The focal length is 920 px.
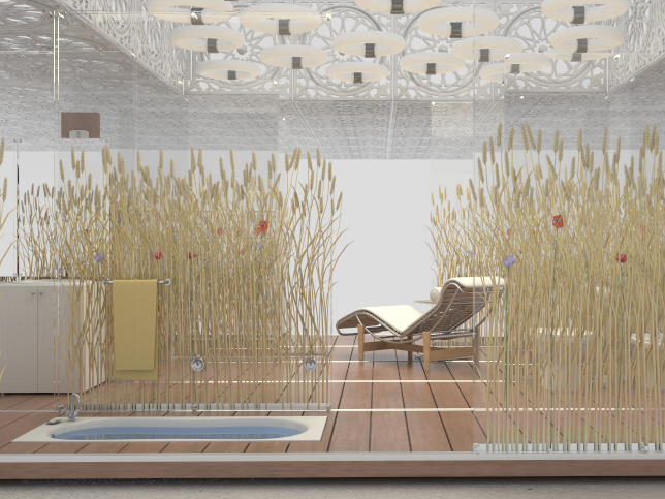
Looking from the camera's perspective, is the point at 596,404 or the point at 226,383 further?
the point at 226,383

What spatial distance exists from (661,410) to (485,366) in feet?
3.10

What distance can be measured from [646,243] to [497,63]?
1.22 metres

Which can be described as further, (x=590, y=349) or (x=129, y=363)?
(x=129, y=363)

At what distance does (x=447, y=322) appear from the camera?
821 centimetres

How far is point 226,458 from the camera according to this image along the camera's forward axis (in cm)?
480

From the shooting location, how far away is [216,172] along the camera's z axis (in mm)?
6034

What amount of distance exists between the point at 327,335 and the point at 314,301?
0.24m

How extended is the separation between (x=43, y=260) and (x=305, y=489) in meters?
3.55

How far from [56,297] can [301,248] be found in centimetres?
162

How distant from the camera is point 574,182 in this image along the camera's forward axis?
468 centimetres

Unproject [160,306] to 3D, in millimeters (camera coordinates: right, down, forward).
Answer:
(-1115, 370, 6059)

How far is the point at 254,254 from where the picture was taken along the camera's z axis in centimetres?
603

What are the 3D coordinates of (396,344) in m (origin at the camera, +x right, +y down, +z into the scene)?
(0.60, 0.89, 8.60)

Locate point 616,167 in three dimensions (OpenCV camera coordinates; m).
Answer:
(1.48, -0.42, 4.67)

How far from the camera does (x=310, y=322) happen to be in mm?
6006

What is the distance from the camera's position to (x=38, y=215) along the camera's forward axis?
7.35 meters

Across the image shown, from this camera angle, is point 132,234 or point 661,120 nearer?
point 661,120

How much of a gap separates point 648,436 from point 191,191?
10.5 feet

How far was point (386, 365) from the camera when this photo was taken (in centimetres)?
825

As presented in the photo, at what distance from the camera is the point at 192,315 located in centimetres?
605
